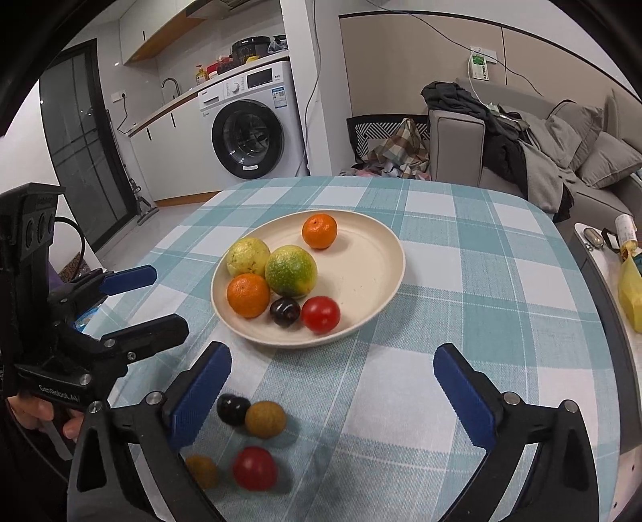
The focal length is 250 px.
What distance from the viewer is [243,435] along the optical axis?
0.146 metres

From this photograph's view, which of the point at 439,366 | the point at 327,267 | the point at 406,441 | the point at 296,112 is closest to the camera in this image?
the point at 439,366

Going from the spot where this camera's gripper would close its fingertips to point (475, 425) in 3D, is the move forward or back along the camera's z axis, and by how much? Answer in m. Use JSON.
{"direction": "back", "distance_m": 0.065}

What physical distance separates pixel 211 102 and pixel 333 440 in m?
1.539

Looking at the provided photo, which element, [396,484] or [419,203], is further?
[419,203]

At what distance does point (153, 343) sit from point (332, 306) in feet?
0.428

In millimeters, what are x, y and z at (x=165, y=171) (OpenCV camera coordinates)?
(-1406, -890, 1568)

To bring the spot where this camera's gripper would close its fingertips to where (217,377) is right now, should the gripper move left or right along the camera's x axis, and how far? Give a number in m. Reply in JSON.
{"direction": "left", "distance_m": 0.051}

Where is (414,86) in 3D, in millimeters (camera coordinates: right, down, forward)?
(499, -1169, 1106)

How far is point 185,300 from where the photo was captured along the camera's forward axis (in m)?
0.261

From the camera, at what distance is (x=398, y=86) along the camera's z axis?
1143 millimetres

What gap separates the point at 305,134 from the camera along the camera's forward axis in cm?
108.6

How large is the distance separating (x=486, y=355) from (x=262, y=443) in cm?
18.5

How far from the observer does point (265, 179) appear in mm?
522

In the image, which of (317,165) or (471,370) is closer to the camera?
(471,370)

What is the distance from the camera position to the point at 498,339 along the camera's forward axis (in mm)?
172

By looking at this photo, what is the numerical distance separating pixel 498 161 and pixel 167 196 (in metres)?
2.405

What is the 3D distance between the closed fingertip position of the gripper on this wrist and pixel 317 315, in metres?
0.058

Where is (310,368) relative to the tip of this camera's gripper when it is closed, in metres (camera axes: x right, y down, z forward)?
(-0.019, 0.034, 0.055)

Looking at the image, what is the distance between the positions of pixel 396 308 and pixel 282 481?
17.1 cm

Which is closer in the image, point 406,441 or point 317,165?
point 406,441

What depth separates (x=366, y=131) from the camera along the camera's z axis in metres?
1.387

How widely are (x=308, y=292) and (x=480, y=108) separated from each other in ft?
3.152

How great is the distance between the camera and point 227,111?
39.45 inches

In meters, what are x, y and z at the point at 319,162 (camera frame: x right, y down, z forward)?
(-0.067, -0.601, 1.183)

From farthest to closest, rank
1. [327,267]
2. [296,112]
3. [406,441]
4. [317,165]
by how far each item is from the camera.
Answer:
[317,165] > [296,112] > [327,267] > [406,441]

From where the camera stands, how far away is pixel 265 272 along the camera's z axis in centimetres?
23.5
